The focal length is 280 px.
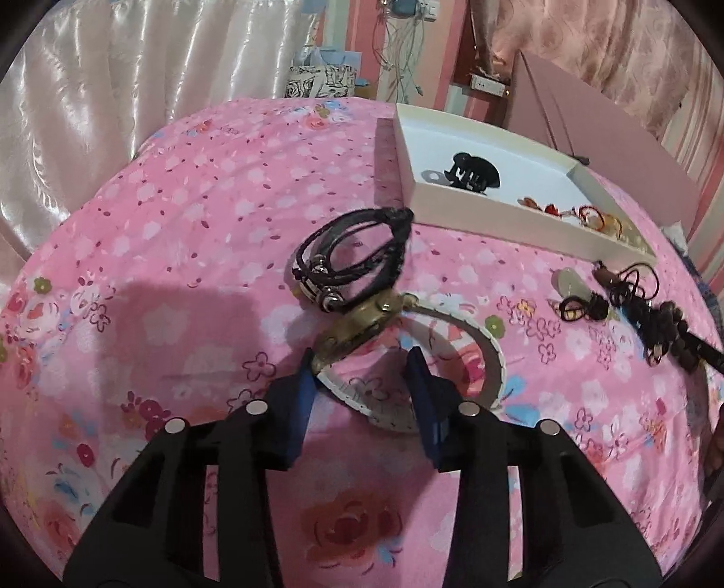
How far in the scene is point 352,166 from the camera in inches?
9.53

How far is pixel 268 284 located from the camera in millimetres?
148

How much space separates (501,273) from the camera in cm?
17.4

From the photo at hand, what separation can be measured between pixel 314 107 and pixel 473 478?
0.393 metres

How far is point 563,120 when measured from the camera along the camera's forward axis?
793mm

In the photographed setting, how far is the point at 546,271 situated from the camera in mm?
184

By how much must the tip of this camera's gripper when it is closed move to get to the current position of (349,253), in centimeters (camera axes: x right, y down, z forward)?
(-0.7, -5.5, 3.8)

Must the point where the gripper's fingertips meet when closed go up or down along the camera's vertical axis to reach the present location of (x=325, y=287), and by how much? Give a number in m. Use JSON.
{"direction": "up", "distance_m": 0.035}

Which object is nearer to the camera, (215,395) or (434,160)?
(215,395)

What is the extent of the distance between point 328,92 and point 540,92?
85.4cm

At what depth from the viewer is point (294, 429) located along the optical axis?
0.241 ft

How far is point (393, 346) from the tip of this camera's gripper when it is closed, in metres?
0.017

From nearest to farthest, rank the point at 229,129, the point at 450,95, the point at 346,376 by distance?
1. the point at 346,376
2. the point at 229,129
3. the point at 450,95

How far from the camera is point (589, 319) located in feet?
0.507

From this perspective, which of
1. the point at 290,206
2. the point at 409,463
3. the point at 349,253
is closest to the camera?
the point at 409,463

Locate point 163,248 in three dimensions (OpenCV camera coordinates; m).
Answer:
(-0.126, -0.025, 0.145)

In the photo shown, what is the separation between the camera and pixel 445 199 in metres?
0.177

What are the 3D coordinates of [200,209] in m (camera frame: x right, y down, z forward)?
(-0.116, -0.056, 0.172)

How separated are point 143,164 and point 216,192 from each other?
0.490ft

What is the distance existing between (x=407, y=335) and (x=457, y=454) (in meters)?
0.077

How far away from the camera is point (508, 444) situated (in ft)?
0.202

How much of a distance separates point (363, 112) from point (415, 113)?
8.2cm

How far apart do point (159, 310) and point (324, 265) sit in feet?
0.310

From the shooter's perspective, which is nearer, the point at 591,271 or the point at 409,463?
the point at 409,463

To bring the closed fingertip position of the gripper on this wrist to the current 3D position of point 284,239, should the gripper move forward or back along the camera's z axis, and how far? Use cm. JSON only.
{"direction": "forward", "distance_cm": 4.1}

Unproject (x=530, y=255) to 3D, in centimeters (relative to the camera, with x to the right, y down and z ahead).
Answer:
(13.5, -2.6, 19.3)

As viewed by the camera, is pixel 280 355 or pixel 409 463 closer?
pixel 409 463
